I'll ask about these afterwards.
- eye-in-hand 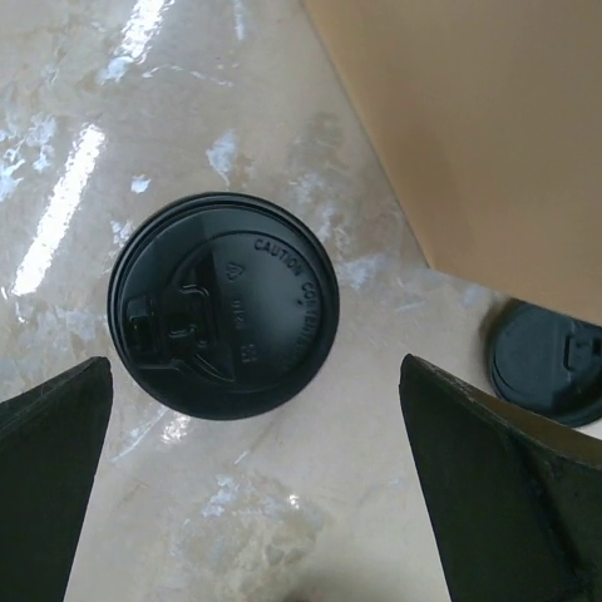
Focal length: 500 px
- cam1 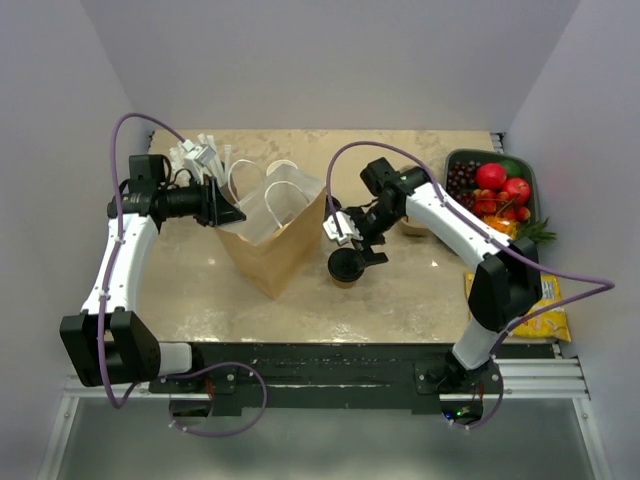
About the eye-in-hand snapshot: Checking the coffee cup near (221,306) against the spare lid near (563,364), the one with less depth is the coffee cup.
